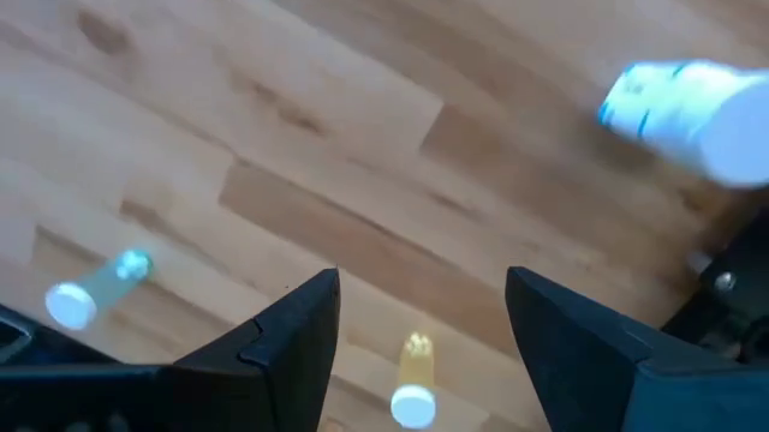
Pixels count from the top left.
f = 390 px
Which direction, right or left as seen in the image, should the yellow bottle at column 415, row 390 be nudged to get it closer to the teal bottle at column 97, row 288?
Answer:
left
Measuring the gap starting at the gripper and ending at the teal bottle at column 97, row 288, which direction would the ruler point, from the camera's view, left or right?
Answer:
left
An instruction says 'move ___ from the larger white bottle at column 691, row 109 to reach the yellow bottle at column 415, row 390' in the camera's view. Which word would make it wrong, left or right?
Answer:
right
If you set aside whichever of the yellow bottle at column 415, row 390 and the larger white bottle at column 691, row 109 is farther from the camera, is the yellow bottle at column 415, row 390 what remains?
Answer:
no
If the photo were read like a map with north at the top, which of the larger white bottle at column 691, row 109 or the teal bottle at column 97, row 288 would be further south?
Answer:
the teal bottle
